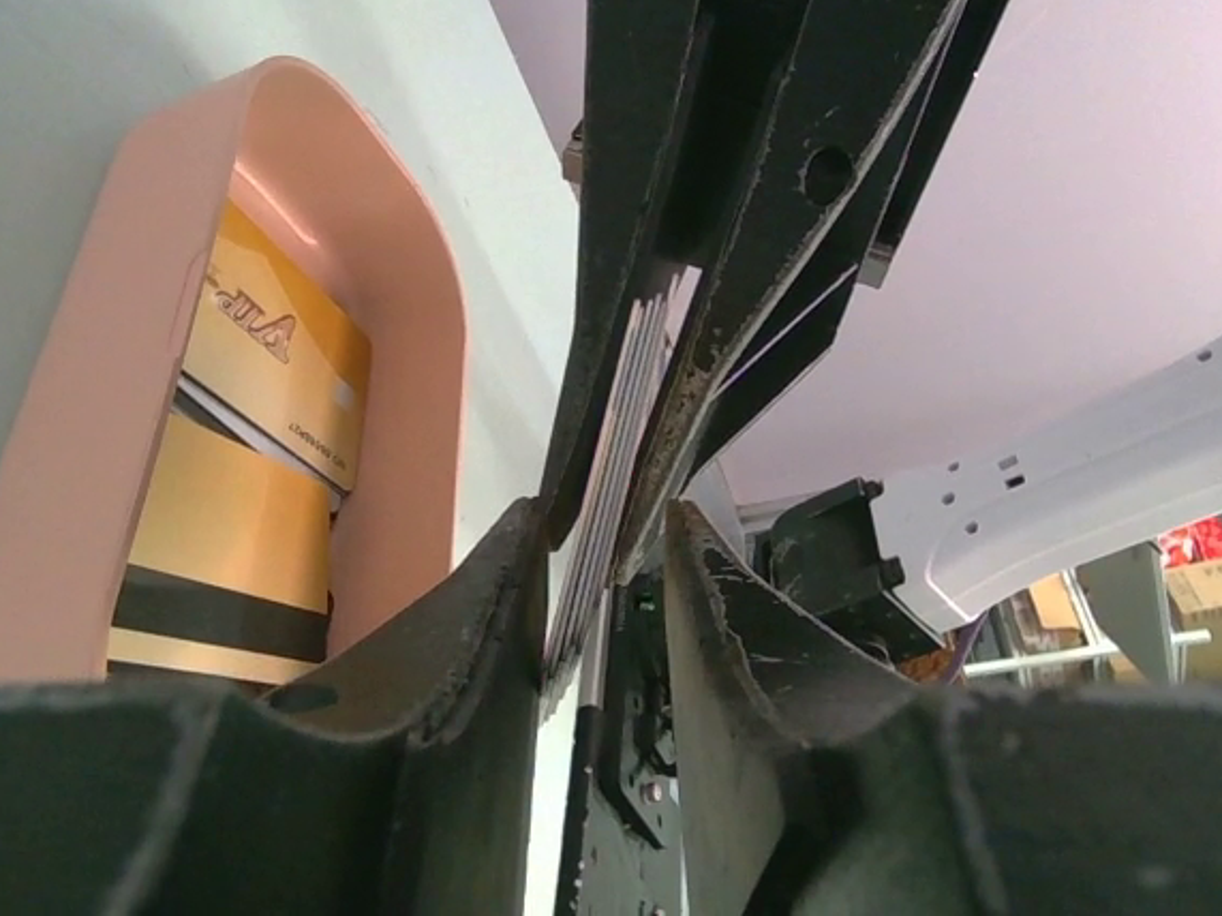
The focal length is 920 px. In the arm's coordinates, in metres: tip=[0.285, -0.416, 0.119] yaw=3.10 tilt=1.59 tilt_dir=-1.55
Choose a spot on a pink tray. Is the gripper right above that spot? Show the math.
Pink tray: pixel (272, 144)
Where the gripper would land: (130, 629)
Offset right in the picture ≈ -0.024 m (as if seen from straight overhead; perspective puts the point's pixel right of the landing spot)
Offset up in the picture ≈ 0.130 m
Picture right, in the arm's axes = (cos(yaw), sin(yaw)) = (cos(3.10), sin(3.10)) = (-0.999, 0.042)
Picture up, in the arm's axes = (-sin(yaw), cos(yaw)) = (-0.042, -0.999)
Move = offset right * picture right + offset up * picture up = -0.024 * (-0.999, 0.042) + 0.130 * (-0.042, -0.999) = (0.019, -0.131) m
Goal = tip + move = (0.285, -0.416) + (0.019, -0.131) = (0.304, -0.547) m
Length of the move = sqrt(0.019^2 + (-0.131)^2) = 0.132 m
Lined up (within 0.02 m)? 0.132 >= 0.02, so no
